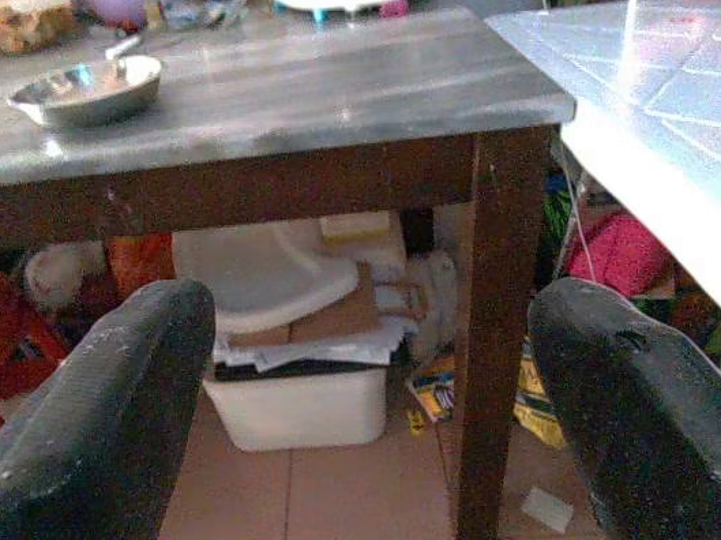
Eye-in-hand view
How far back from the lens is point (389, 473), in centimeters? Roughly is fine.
98 cm.

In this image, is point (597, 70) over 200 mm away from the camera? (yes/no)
Yes.

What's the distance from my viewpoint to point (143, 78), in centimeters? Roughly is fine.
52 cm.

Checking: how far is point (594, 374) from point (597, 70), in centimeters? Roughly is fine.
47 cm.

